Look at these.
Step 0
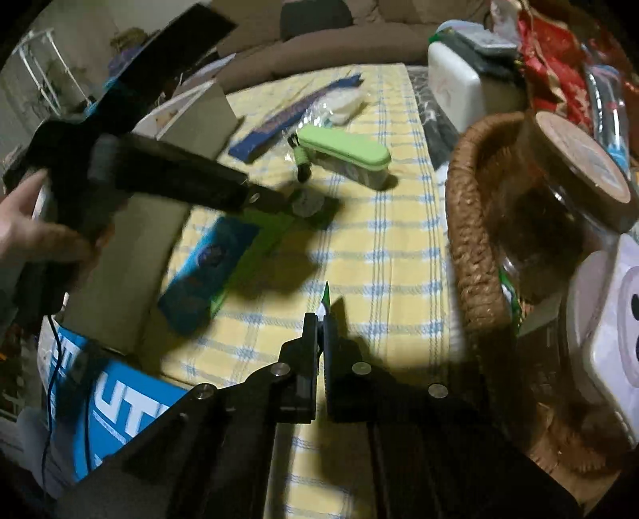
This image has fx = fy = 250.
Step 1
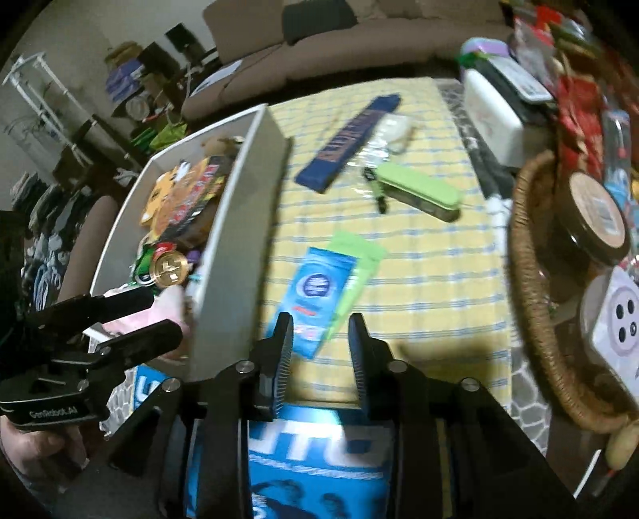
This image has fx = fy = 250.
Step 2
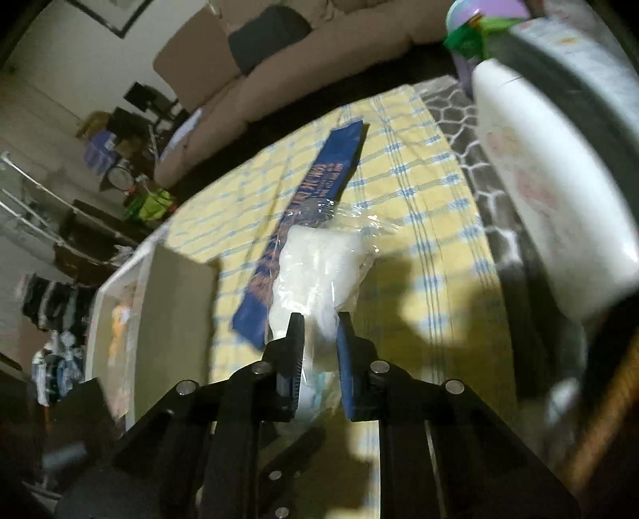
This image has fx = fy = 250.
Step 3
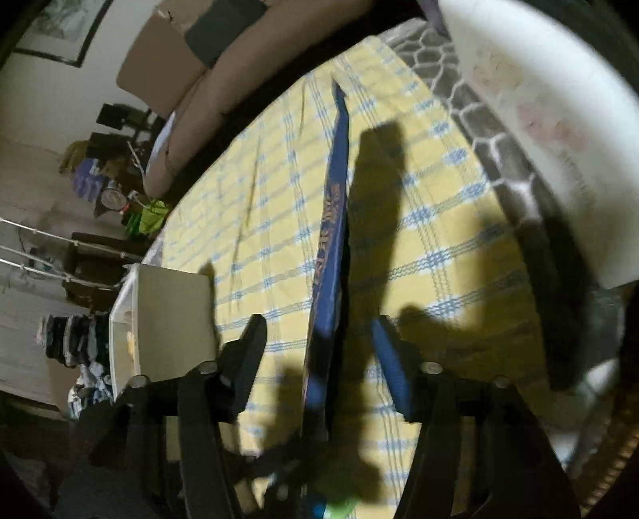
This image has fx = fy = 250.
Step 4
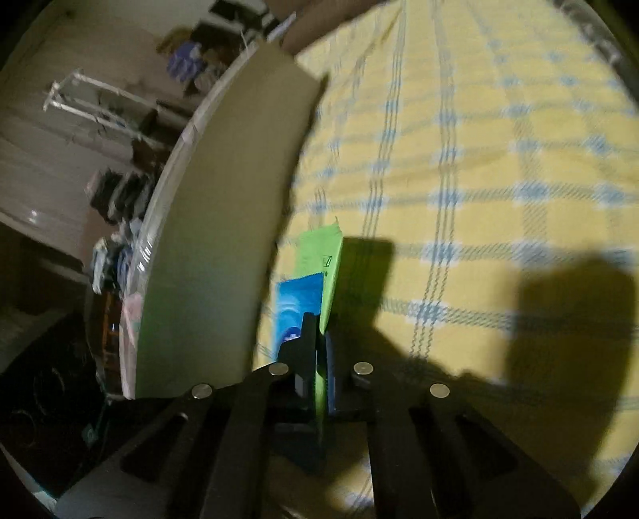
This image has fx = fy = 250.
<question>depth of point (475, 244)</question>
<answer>9.1 centimeters</answer>
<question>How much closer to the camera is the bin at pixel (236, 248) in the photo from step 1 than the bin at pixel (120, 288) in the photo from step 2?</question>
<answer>6.5 centimeters</answer>
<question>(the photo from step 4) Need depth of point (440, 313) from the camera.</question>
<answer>9.5 centimeters</answer>
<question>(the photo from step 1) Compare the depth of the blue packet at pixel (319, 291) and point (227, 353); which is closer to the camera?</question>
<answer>point (227, 353)</answer>
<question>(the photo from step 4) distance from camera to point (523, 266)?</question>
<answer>7.3 centimeters</answer>
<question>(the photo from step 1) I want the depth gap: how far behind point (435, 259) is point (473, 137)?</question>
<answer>4.6 centimeters</answer>
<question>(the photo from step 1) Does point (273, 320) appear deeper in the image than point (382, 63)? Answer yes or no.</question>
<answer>no</answer>
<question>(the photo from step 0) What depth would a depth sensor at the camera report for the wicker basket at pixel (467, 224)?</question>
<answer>10.7 centimeters</answer>
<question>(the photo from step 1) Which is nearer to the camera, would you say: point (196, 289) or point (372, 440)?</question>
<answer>point (372, 440)</answer>
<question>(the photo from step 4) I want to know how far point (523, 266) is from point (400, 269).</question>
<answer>6.0 centimeters</answer>
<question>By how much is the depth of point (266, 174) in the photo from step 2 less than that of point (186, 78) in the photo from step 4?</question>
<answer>108.4 centimeters</answer>
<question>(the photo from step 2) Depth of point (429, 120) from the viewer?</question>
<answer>22.7 centimeters</answer>
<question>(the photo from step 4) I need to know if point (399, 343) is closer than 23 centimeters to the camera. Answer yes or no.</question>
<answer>yes</answer>
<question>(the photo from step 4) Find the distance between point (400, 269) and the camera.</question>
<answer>11.6 centimeters</answer>
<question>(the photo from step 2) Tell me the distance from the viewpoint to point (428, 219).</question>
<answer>18.9 centimeters</answer>
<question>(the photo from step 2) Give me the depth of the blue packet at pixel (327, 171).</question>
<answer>25.9 centimeters</answer>
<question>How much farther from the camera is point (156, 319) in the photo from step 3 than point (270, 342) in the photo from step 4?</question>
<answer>4.5 centimeters</answer>
